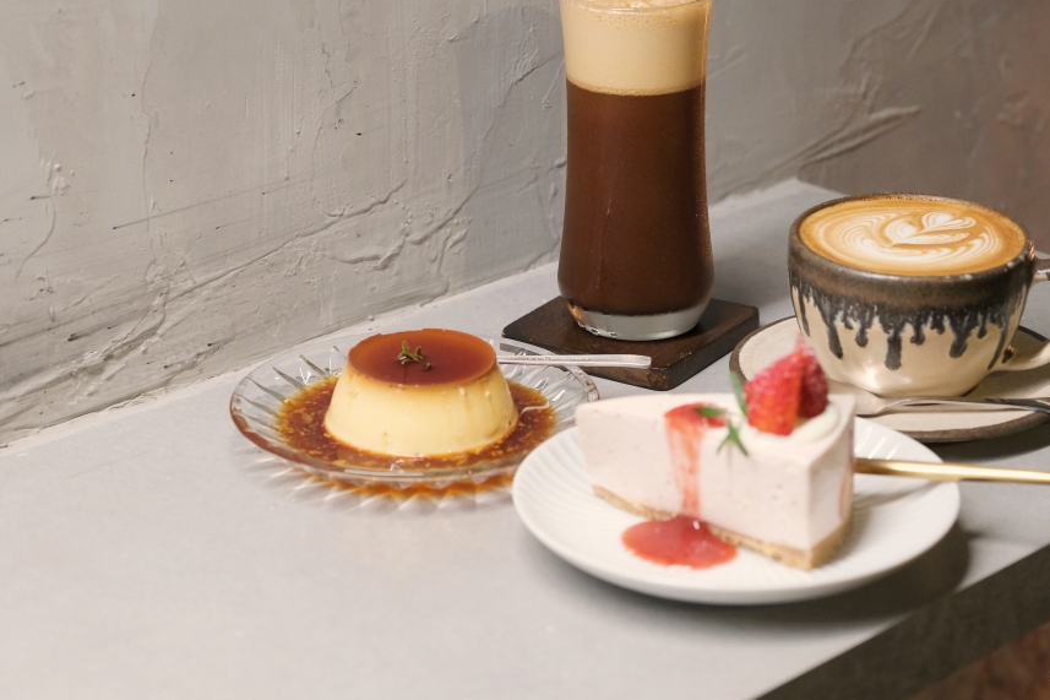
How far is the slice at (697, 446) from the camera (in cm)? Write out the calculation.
Edges: (582, 453), (854, 453)
True size ≈ 10.7 cm
Apparent size = 854 - 582 = 272 px
Focal length ≈ 2540 px
Depth = focal length × true size / apparent size = 2540 × 10.7 / 272 = 99.9 cm
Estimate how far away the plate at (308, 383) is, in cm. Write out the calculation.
Edges: (237, 387), (572, 424)
True size ≈ 14.5 cm
Apparent size = √((572 - 237)² + (424 - 387)²) = 337 px
Depth = focal length × true size / apparent size = 2540 × 14.5 / 337 = 109.3 cm
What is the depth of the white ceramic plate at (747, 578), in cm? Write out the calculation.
Edges: (520, 519), (961, 505)
True size ≈ 17.5 cm
Apparent size = √((961 - 520)² + (519 - 505)²) = 441 px
Depth = focal length × true size / apparent size = 2540 × 17.5 / 441 = 100.8 cm
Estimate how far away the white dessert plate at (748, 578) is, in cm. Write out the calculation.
Edges: (518, 517), (959, 503)
True size ≈ 17.5 cm
Apparent size = √((959 - 518)² + (517 - 503)²) = 441 px
Depth = focal length × true size / apparent size = 2540 × 17.5 / 441 = 100.8 cm
